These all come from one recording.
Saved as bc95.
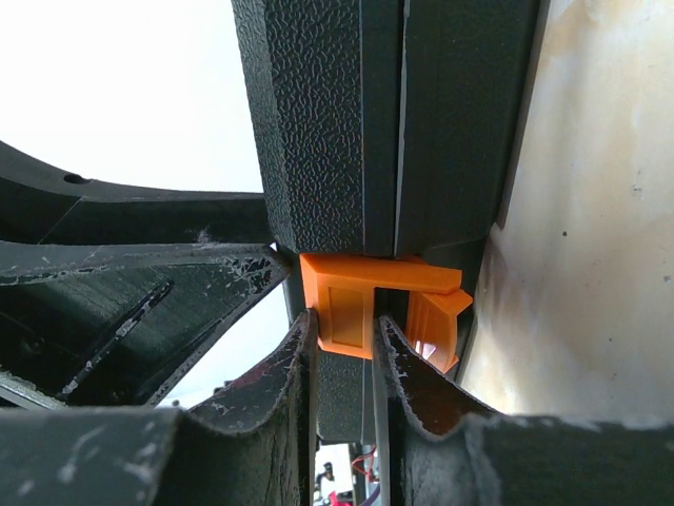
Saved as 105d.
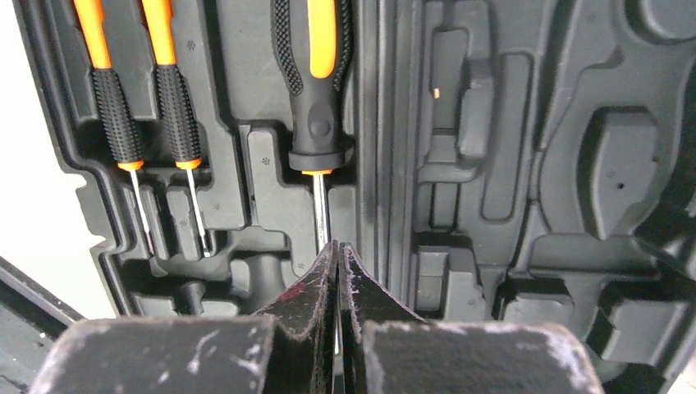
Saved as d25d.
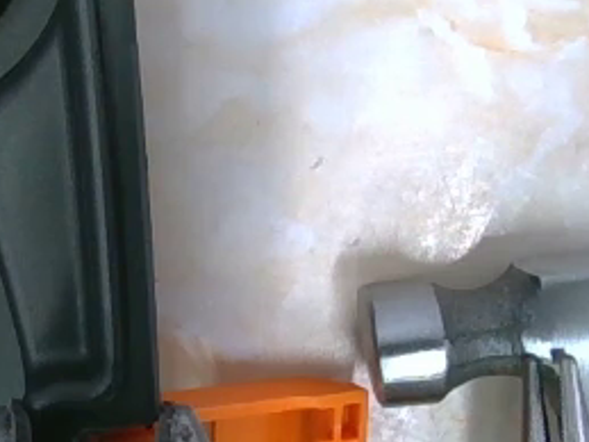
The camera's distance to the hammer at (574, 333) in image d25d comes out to 6.2 in.
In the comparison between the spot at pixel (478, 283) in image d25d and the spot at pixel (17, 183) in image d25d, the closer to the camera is the spot at pixel (17, 183) in image d25d.
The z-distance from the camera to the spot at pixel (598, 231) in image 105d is 6.7 in.
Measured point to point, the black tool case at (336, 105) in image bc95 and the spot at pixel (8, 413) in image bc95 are 3.4 in apart.
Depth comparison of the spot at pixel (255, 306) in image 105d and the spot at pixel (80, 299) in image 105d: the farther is the spot at pixel (80, 299) in image 105d.
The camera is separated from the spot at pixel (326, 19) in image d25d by 6.4 in.
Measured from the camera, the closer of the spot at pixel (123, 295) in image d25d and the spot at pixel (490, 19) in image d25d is the spot at pixel (123, 295) in image d25d.
